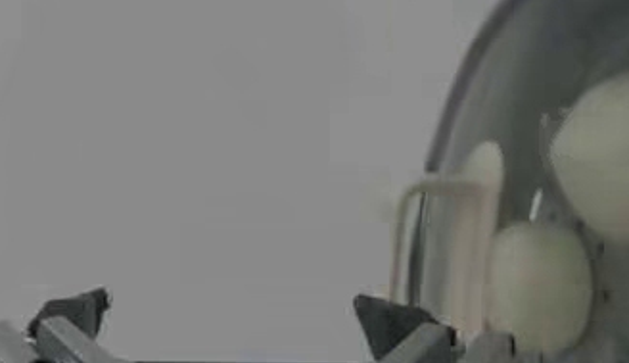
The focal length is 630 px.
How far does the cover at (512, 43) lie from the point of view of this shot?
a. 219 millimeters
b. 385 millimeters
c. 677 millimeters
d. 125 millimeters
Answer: b. 385 millimeters
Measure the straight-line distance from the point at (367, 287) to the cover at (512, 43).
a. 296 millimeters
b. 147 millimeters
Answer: a. 296 millimeters
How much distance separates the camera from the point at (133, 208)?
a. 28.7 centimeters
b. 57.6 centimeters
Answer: b. 57.6 centimeters
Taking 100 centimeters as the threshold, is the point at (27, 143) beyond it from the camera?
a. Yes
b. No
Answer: b. No
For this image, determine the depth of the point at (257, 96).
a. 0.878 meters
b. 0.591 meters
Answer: b. 0.591 meters
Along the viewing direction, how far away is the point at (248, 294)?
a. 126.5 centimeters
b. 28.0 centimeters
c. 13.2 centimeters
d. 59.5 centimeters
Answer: d. 59.5 centimeters
